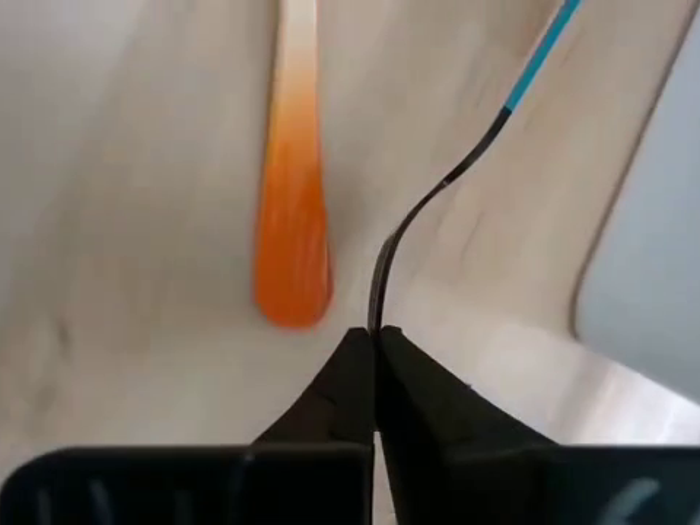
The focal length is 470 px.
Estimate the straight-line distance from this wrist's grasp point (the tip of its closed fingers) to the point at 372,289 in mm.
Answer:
27

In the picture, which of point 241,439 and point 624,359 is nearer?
point 241,439

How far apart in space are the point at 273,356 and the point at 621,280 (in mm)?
131

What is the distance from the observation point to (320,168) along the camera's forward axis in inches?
4.43

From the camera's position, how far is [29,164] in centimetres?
8.2

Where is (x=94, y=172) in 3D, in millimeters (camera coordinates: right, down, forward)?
(-49, -17, 88)

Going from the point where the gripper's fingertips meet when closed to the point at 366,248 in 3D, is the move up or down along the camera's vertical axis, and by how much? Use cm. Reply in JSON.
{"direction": "up", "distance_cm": 2.3}

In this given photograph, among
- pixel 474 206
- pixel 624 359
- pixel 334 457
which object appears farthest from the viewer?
pixel 624 359

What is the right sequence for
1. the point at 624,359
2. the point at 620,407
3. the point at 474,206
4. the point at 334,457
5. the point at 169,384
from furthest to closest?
the point at 620,407 → the point at 624,359 → the point at 474,206 → the point at 169,384 → the point at 334,457

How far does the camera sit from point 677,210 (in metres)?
0.17

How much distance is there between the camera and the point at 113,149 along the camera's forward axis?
8.9 centimetres

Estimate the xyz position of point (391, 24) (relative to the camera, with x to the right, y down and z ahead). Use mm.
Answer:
(10, -58, 115)

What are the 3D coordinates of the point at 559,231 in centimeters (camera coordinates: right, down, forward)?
(7.7, -1.1, 17.6)

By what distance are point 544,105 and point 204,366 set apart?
0.13 metres

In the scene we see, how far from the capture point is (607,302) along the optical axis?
176 millimetres

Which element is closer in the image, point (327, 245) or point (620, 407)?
point (327, 245)

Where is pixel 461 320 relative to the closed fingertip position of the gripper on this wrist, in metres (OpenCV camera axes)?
(0.030, 0.000, 0.050)

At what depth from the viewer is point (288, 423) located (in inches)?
2.50

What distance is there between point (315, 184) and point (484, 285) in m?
0.08

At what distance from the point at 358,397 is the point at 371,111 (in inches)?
2.92

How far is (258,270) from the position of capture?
11.1 cm

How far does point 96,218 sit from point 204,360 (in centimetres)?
4.1

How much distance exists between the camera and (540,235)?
0.17 m

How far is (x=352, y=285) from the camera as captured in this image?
12.9cm

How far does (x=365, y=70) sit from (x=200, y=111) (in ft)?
0.14

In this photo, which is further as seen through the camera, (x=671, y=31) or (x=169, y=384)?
(x=671, y=31)

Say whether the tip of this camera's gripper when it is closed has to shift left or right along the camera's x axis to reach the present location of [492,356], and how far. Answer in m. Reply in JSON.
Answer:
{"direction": "right", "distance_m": 0.045}
